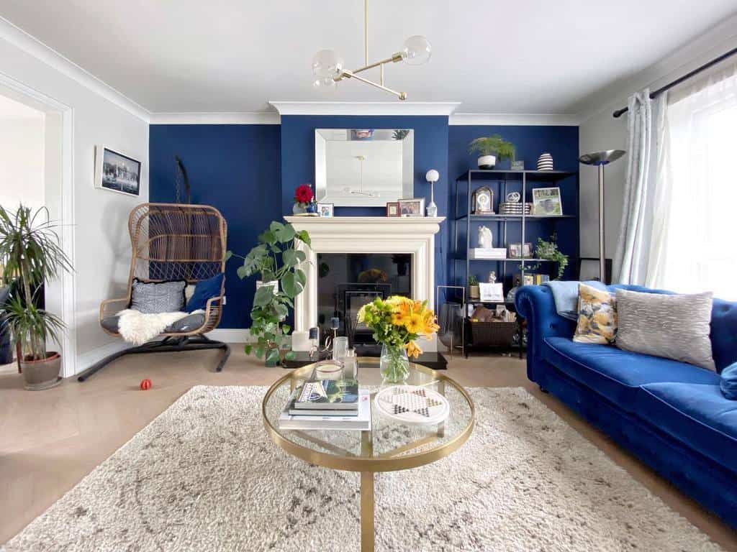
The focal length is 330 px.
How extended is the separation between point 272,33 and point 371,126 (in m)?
1.40

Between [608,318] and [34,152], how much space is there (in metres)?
6.01

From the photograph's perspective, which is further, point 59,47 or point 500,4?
point 59,47

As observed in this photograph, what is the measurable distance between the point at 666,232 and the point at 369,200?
8.20ft

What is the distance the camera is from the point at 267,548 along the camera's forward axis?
1.12 meters

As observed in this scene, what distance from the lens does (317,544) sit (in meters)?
1.14

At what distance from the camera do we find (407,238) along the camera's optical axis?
10.9 ft

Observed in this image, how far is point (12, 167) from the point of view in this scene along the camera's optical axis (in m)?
3.92

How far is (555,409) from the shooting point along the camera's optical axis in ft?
7.15

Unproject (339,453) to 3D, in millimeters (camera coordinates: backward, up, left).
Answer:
(-1102, -584, 96)

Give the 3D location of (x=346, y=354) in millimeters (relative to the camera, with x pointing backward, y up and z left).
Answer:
(-1627, -383, 107)

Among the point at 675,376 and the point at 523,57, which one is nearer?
the point at 675,376

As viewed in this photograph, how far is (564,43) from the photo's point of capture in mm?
2371

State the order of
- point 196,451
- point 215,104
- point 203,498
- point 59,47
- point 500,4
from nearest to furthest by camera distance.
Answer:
point 203,498 → point 196,451 → point 500,4 → point 59,47 → point 215,104

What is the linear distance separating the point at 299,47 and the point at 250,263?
1714 millimetres

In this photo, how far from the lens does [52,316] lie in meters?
2.60

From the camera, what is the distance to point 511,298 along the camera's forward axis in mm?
3455

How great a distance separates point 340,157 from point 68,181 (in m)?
2.33

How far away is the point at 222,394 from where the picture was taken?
2.38m

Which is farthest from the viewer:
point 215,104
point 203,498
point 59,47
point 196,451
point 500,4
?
point 215,104

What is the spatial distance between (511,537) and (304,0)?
2.78 meters

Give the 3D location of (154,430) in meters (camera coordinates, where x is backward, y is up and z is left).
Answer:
(-1.88, -0.87, 1.20)

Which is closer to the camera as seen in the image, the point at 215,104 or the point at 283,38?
the point at 283,38
